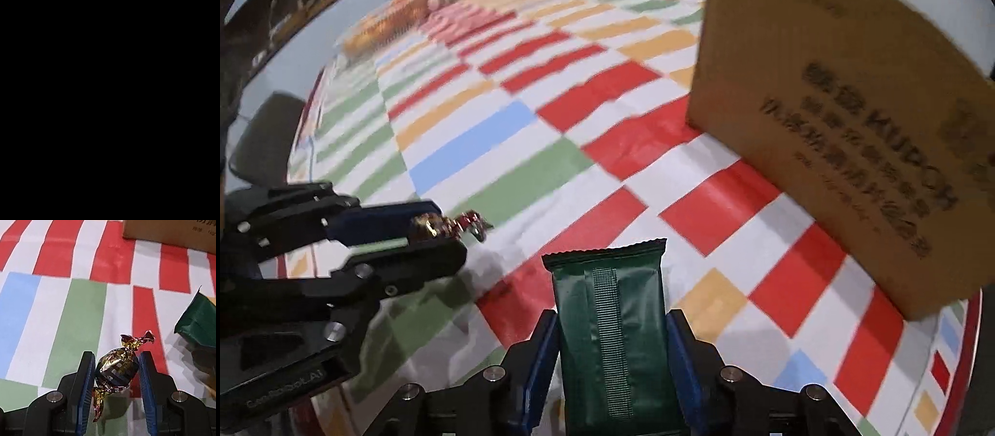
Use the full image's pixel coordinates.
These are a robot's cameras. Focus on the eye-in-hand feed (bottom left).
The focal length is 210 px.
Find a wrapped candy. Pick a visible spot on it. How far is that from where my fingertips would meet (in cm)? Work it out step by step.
Where the fingertips would meet: pixel (115, 359), depth ≈ 13.1 cm
Wrapped candy: pixel (115, 371), depth ≈ 10.7 cm
Forward = object depth - fingertip depth = 10.7 - 13.1 = -2.4 cm
Right of the fingertips ≈ 0.0 cm
Down from the fingertips ≈ 0.0 cm
Distance = √(forward² + right² + down²) = √((-2.4)² + 0.0² + 0.0²) = 2.4 cm
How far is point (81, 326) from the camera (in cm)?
18.0
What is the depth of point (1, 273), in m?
0.20
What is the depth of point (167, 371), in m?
0.17
